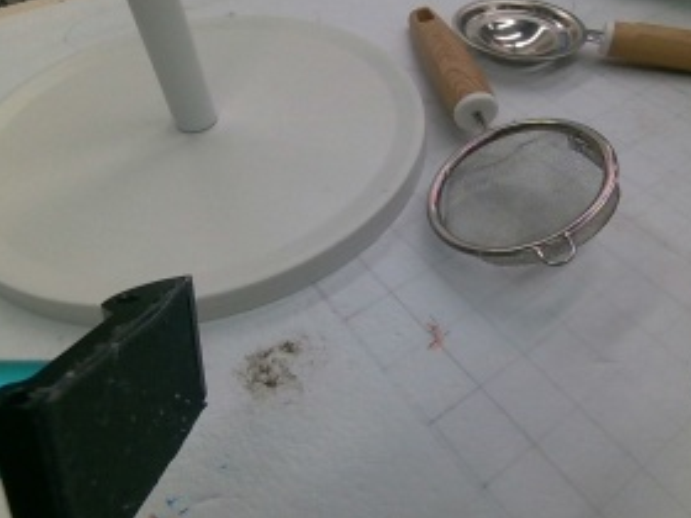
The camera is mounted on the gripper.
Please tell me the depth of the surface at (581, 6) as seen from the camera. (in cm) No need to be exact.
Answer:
The camera is 33 cm from the surface at (581, 6).
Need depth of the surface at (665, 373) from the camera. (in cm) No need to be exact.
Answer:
Roughly 16 cm.
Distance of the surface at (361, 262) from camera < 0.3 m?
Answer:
Yep
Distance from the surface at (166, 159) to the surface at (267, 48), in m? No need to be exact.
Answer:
Roughly 0.10 m in a straight line.
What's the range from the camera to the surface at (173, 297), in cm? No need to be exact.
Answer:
Maybe 9 cm.
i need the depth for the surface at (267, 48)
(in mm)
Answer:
Depth: 295 mm.
